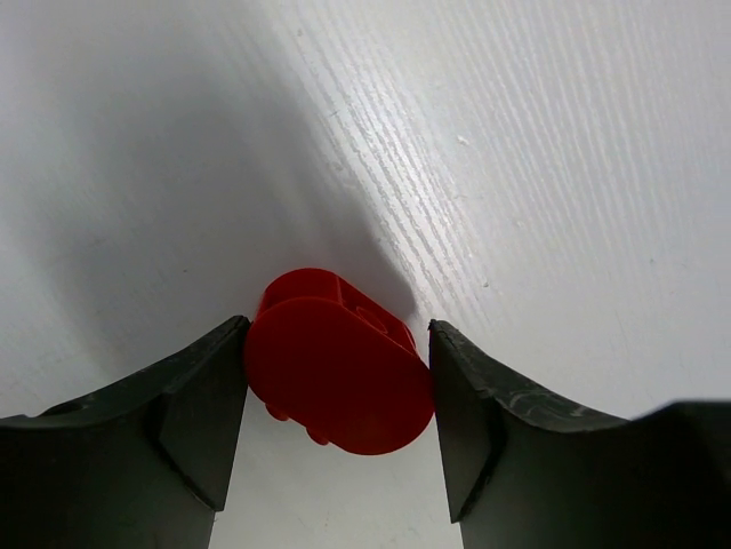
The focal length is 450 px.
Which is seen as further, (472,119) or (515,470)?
(472,119)

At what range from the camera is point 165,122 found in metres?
0.136

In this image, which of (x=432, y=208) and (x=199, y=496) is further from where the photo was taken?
(x=432, y=208)

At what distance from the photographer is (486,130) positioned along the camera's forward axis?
0.495ft

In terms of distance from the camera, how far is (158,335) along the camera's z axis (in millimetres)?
155

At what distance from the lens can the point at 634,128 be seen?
6.21 inches

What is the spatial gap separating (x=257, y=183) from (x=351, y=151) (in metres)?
0.032

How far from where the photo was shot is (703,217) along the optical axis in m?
0.172

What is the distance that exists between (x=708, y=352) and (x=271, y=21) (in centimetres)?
21.6

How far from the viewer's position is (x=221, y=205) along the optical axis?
0.478 ft

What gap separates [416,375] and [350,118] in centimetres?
8.3

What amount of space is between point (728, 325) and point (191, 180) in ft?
0.726

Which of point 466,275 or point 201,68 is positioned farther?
point 466,275

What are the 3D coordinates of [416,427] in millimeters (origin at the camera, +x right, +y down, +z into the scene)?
(18, 45, 136)

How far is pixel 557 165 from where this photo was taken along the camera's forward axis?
0.518 feet

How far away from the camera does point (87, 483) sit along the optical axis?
59 mm

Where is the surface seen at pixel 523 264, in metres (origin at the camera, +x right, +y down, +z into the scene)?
(0.062, -0.005, 0.167)

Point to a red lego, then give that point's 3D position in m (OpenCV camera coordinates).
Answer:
[338, 367], at (-0.005, 0.026, 0.129)
